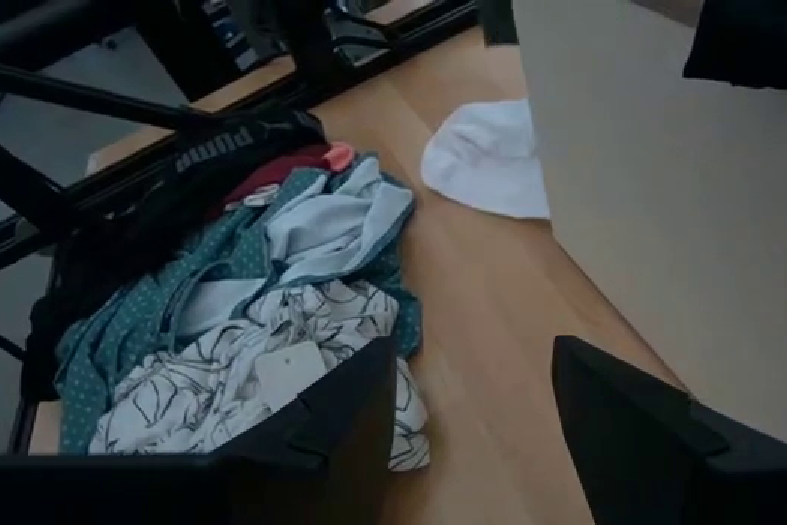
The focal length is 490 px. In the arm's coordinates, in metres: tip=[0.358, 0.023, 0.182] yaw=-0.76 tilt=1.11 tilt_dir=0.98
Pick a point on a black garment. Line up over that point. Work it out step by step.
Black garment: pixel (116, 254)
Spot straight below the gripper: below the image
Gap right in the image ≈ -0.312 m
Gap up in the image ≈ 0.214 m
Image right, in the arm's axes = (cos(yaw), sin(yaw)) = (cos(-0.76), sin(-0.76)) = (0.725, -0.689)
Image up, in the arm's axes = (-sin(yaw), cos(yaw)) = (0.689, 0.725)
Move = gap right * image right + gap up * image up = -0.312 * (0.725, -0.689) + 0.214 * (0.689, 0.725) = (-0.079, 0.370) m
New position = tip + move = (0.358, 0.023) + (-0.079, 0.370) = (0.279, 0.393) m
Distance to move = sqrt((-0.079)^2 + 0.370^2) = 0.378 m
Lined up before moving (within 0.02 m)? 0.378 >= 0.02, so no
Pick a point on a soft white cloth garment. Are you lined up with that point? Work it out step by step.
Soft white cloth garment: pixel (478, 162)
Spot straight below the gripper: below the image
Gap right in the image ≈ -0.018 m
Gap up in the image ≈ 0.289 m
Image right, in the arm's axes = (cos(yaw), sin(yaw)) = (cos(-0.76), sin(-0.76)) = (0.725, -0.689)
Image up, in the arm's axes = (-sin(yaw), cos(yaw)) = (0.689, 0.725)
Move = gap right * image right + gap up * image up = -0.018 * (0.725, -0.689) + 0.289 * (0.689, 0.725) = (0.186, 0.222) m
New position = tip + move = (0.358, 0.023) + (0.186, 0.222) = (0.544, 0.245) m
Distance to move = sqrt(0.186^2 + 0.222^2) = 0.290 m
Lined up (within 0.02 m)? 0.290 >= 0.02, so no
